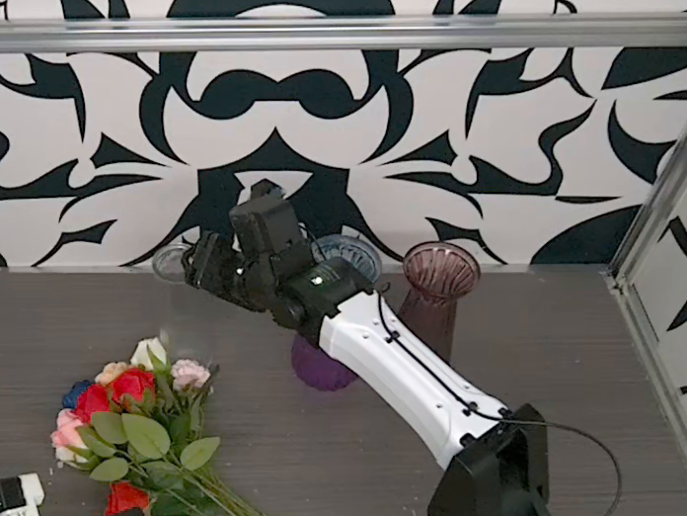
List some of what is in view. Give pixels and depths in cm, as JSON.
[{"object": "clear glass vase", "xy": [167, 265], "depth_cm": 93.4}, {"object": "red rose stem", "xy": [123, 497], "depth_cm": 92.8}]
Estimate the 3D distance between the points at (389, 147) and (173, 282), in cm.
41.3
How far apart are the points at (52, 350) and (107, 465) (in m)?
0.29
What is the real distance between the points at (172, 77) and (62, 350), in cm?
44.2
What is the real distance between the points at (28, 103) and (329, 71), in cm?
41.8
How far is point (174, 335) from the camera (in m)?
1.05
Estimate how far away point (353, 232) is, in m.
1.24
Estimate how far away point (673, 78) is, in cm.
102.6
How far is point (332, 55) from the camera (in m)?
1.01
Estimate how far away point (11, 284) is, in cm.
127.4
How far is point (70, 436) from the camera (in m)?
0.95
